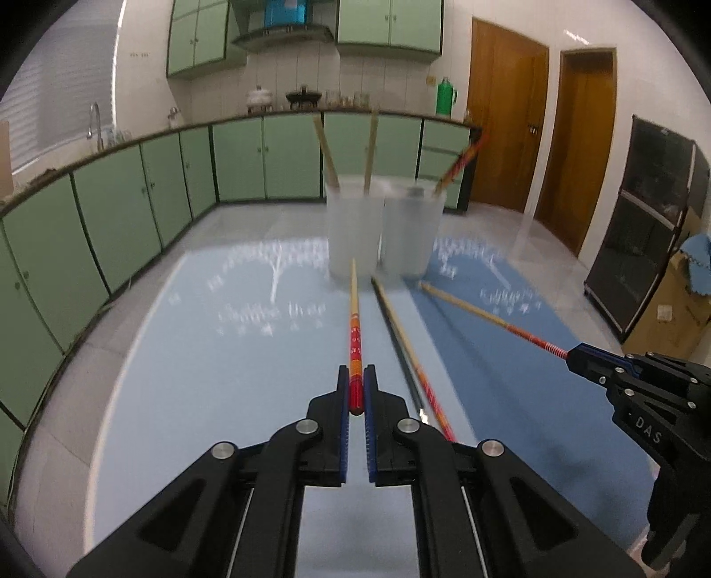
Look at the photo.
Report the depth value at the spot at (440, 379).
24.7cm

Report the depth value at the spot at (270, 329).
28.8cm

Report the depth value at the spot at (201, 403).
20.8cm

Report the depth value at the spot at (516, 359).
26.6cm

